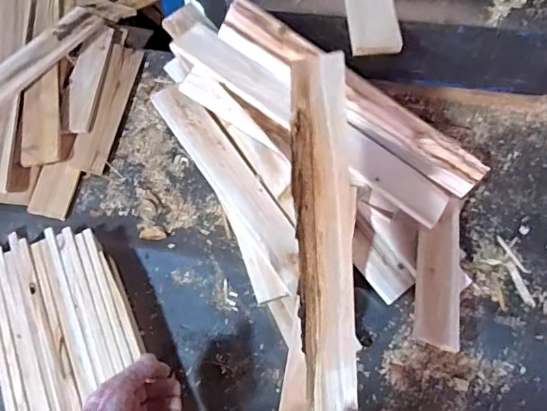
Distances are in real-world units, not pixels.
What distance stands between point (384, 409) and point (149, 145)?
0.648 metres

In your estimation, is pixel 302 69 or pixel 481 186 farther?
pixel 481 186

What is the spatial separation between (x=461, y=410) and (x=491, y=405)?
0.145 feet

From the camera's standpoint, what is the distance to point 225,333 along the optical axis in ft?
2.475

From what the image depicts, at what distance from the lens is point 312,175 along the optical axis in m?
0.558

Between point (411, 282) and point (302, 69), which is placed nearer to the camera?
point (302, 69)

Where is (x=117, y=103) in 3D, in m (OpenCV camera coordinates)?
(-0.326, -0.210, 0.985)

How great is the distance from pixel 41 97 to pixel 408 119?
68.9 cm

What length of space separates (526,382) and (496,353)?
0.180ft

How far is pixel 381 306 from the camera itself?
77.4 centimetres

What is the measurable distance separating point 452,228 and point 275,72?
1.241ft

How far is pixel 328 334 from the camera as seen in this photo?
481 millimetres

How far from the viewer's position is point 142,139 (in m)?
0.962

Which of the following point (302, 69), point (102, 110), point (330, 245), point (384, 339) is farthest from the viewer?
point (102, 110)

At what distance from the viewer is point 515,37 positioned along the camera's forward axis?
73.6 centimetres

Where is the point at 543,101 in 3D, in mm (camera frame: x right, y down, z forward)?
(519, -197, 969)

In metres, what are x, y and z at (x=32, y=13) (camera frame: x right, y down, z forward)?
(-0.516, -0.407, 1.017)

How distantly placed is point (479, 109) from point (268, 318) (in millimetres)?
593

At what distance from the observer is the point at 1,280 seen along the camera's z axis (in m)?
0.735

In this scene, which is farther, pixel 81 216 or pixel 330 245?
pixel 81 216

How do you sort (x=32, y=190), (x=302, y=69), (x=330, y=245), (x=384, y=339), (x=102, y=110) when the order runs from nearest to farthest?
(x=330, y=245)
(x=302, y=69)
(x=384, y=339)
(x=32, y=190)
(x=102, y=110)

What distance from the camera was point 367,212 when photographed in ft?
2.574

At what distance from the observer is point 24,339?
2.232ft
